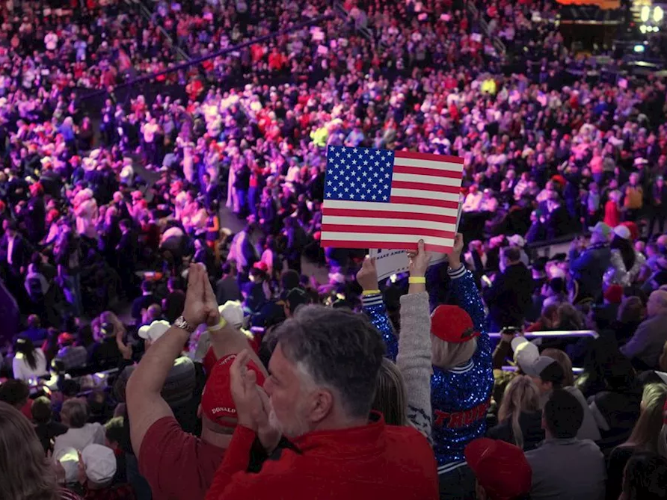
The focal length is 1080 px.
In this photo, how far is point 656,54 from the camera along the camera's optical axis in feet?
99.8

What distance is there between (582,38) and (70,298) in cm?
2339

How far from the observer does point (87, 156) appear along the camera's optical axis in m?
22.6

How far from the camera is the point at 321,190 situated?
19.0 metres

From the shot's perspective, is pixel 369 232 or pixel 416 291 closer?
pixel 416 291

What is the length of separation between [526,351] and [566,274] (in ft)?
22.2

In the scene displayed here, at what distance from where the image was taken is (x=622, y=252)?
13.0 m

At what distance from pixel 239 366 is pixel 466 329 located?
5.29 ft

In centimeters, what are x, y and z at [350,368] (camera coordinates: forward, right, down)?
(283, 4, 31)

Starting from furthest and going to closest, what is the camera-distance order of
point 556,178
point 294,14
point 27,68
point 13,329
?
point 294,14 → point 27,68 → point 556,178 → point 13,329

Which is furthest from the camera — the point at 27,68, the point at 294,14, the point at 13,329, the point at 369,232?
the point at 294,14

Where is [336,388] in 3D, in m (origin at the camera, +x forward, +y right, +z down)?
(2.83, 0.01, 0.36)

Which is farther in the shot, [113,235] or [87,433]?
[113,235]

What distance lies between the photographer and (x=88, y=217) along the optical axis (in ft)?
54.3

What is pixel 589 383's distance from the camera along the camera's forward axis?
6868mm

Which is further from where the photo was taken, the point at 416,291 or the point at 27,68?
the point at 27,68

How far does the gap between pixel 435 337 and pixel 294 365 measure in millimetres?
1536

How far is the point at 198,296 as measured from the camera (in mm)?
3348

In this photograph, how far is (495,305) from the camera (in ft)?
36.9

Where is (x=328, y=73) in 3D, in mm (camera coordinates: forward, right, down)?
(29655, -132, -4839)

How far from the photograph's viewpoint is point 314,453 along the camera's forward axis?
9.07 feet

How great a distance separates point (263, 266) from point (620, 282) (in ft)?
15.9

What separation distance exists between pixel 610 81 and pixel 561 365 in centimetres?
2339
